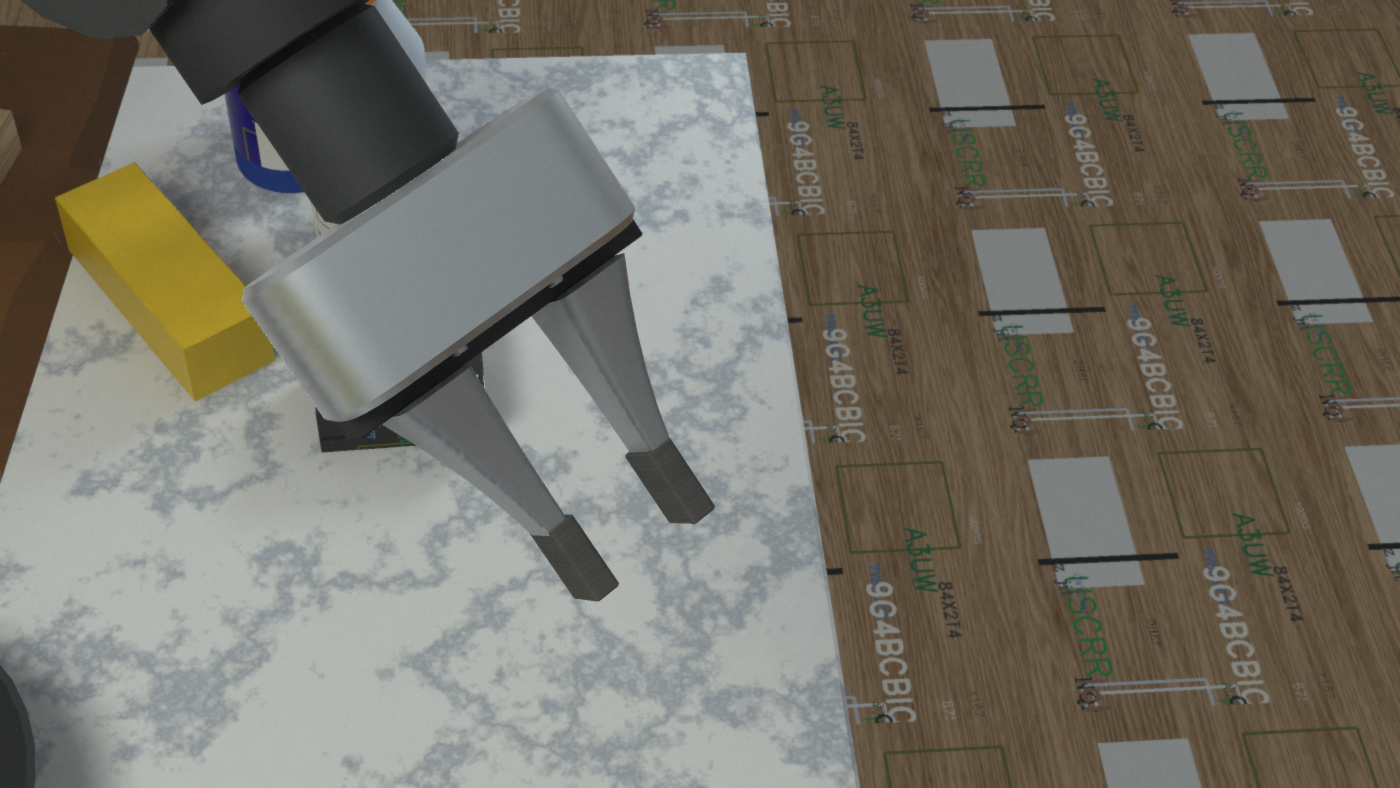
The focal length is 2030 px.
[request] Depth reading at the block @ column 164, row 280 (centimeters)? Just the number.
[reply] 89.1
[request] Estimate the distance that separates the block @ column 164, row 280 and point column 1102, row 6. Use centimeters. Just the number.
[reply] 167.2
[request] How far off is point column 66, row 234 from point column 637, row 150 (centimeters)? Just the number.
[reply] 27.6
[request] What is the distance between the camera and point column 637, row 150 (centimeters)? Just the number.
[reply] 101.2
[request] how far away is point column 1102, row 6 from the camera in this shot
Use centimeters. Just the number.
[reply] 235.5
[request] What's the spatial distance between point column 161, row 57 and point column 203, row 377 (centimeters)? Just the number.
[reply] 144.0
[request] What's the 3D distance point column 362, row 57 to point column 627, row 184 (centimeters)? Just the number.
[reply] 46.0
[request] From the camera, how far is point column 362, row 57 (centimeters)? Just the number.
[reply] 53.8
